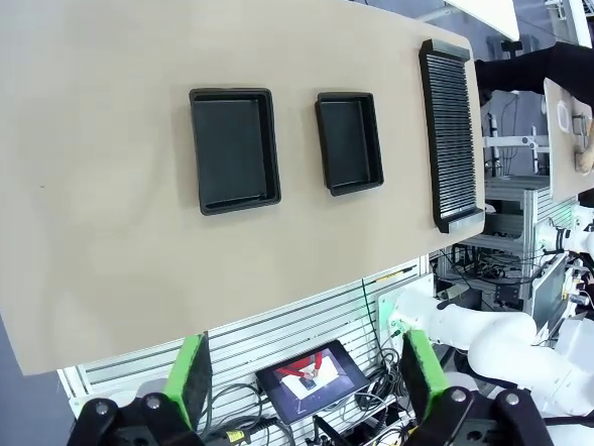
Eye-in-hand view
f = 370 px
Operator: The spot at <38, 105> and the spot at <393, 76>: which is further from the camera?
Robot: The spot at <393, 76>, by depth.
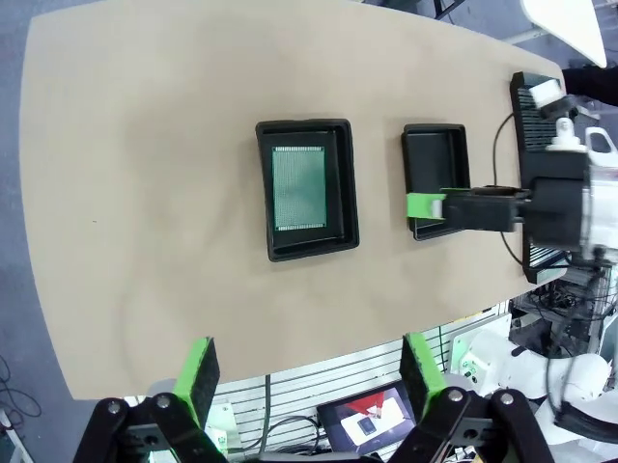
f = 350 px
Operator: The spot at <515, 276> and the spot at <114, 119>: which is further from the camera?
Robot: The spot at <515, 276>, by depth.
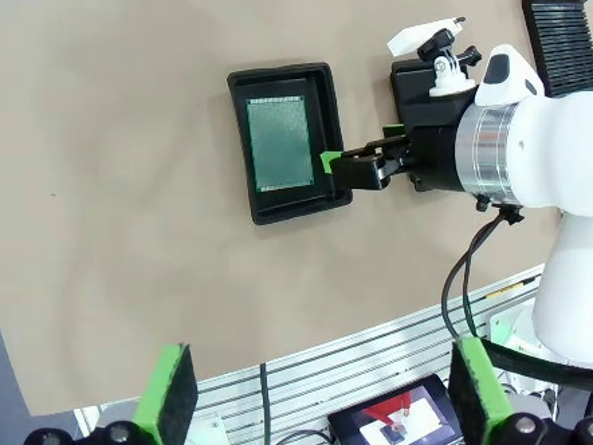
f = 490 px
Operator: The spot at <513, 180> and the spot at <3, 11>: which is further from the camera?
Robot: The spot at <3, 11>, by depth.
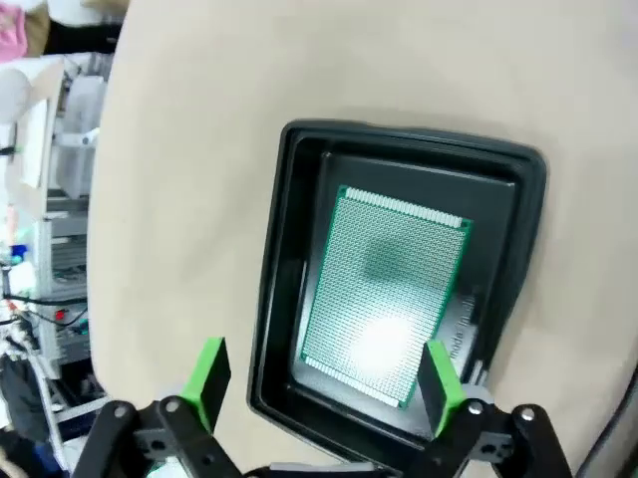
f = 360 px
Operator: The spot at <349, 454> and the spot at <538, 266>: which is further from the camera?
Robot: The spot at <349, 454>, by depth.
